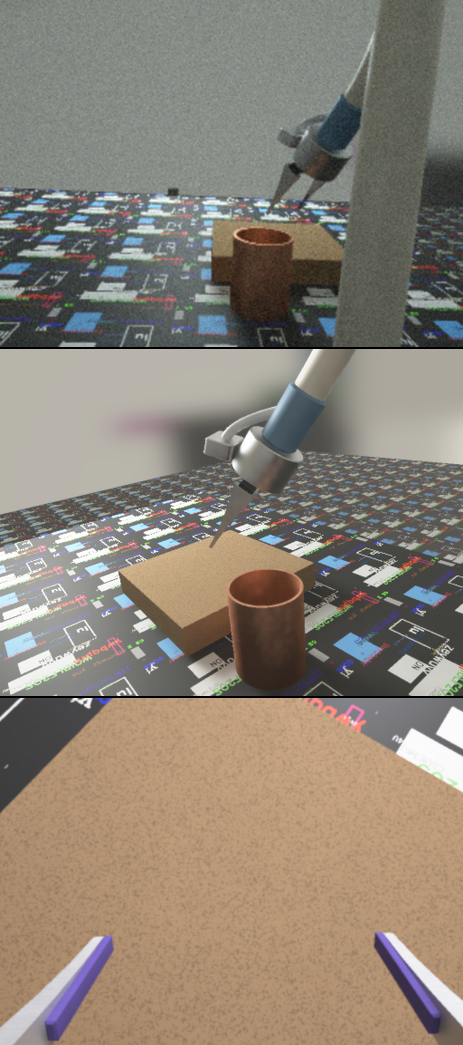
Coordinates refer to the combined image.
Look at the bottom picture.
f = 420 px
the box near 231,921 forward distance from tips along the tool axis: 2.2 in.
